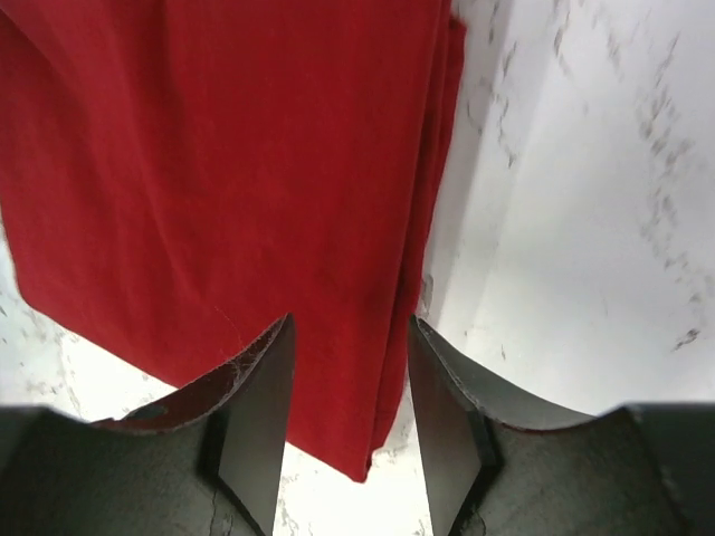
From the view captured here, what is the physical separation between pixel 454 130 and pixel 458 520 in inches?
5.14

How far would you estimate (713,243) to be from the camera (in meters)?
0.137

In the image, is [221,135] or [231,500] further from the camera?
[221,135]

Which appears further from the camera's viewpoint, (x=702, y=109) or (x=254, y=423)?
(x=702, y=109)

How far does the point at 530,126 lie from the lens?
0.152 metres

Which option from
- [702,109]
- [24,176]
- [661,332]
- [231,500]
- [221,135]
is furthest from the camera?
[24,176]

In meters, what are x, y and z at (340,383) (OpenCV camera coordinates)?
(-0.007, 0.050, 0.189)

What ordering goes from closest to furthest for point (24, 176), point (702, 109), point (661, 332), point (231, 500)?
point (231, 500), point (702, 109), point (661, 332), point (24, 176)

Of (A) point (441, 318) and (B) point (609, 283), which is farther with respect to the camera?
(A) point (441, 318)

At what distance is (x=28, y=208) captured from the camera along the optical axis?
0.801 feet

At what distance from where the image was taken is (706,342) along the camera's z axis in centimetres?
14.6

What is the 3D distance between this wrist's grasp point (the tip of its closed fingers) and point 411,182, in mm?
54

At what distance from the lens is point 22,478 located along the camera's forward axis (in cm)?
3.3

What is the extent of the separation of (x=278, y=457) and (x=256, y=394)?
0.036 meters

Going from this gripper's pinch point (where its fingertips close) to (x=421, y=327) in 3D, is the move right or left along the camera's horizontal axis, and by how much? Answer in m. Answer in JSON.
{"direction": "right", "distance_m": 0.022}

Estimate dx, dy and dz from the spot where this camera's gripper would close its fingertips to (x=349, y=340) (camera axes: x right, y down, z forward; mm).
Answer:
(-1, 8, 30)

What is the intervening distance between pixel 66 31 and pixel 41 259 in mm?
132

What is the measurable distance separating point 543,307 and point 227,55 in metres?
0.152

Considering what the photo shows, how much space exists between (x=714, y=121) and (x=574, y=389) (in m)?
0.102

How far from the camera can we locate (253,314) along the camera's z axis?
199 mm

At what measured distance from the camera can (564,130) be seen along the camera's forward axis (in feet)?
0.482

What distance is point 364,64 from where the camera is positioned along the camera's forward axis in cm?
14.0

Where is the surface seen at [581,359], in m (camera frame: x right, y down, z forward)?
(0.086, 0.034, 0.166)

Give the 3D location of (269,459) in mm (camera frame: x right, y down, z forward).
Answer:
(-21, 46, 105)

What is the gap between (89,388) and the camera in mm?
343

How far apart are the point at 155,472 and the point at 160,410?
0.028 m

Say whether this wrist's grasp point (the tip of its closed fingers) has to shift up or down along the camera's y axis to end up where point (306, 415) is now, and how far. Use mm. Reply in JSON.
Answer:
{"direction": "down", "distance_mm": 49}
